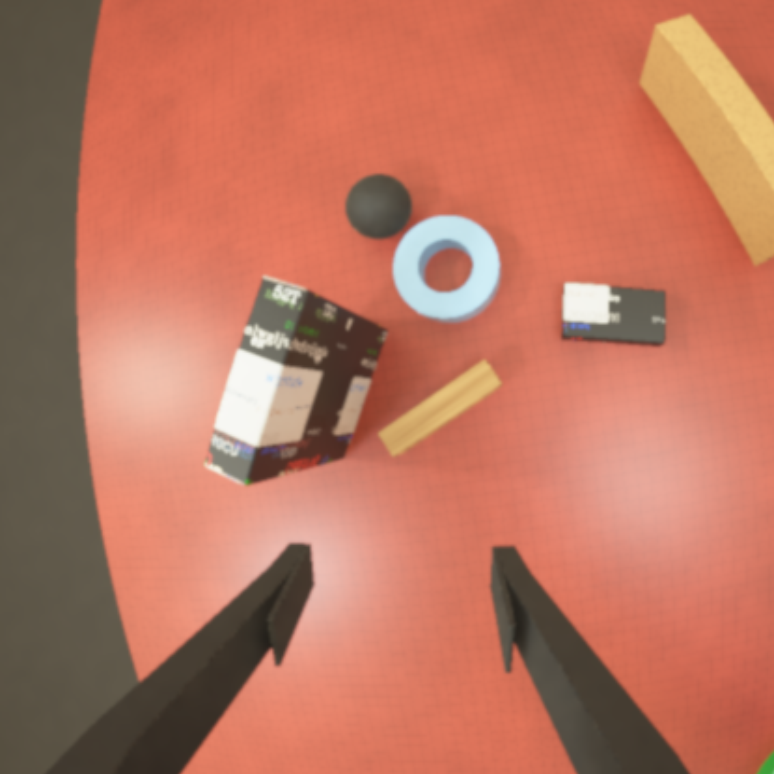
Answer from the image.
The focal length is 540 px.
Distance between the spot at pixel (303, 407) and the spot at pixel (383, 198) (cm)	12.8
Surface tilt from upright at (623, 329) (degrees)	88
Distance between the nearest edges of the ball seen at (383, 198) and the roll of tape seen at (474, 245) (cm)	0.5
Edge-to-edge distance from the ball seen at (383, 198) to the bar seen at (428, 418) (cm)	9.1
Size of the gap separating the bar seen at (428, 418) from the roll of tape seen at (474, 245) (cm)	2.8
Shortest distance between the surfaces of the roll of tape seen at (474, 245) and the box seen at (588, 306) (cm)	3.7
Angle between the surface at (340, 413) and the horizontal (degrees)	90
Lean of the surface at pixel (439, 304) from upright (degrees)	89
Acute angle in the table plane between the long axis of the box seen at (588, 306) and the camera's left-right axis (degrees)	4
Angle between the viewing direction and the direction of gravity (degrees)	15
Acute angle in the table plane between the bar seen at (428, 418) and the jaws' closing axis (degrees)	34
